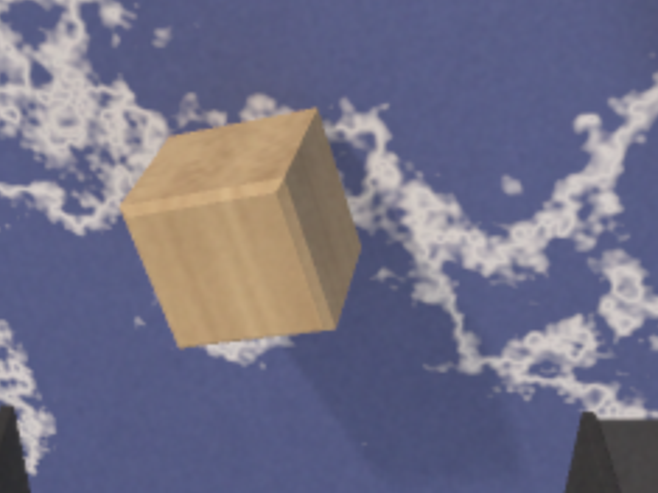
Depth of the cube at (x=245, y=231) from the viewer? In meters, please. Approximately 0.142 meters.
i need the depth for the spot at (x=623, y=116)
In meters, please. Approximately 0.149 meters.
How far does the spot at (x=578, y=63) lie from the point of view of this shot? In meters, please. Approximately 0.146 meters.
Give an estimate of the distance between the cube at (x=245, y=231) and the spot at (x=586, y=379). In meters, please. Approximately 0.065 meters.
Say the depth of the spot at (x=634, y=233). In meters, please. Approximately 0.158 meters.
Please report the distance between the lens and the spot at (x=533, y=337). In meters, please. Approximately 0.171 meters.
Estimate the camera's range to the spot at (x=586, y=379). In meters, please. Approximately 0.173 meters.
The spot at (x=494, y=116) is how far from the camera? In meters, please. Approximately 0.152 meters.
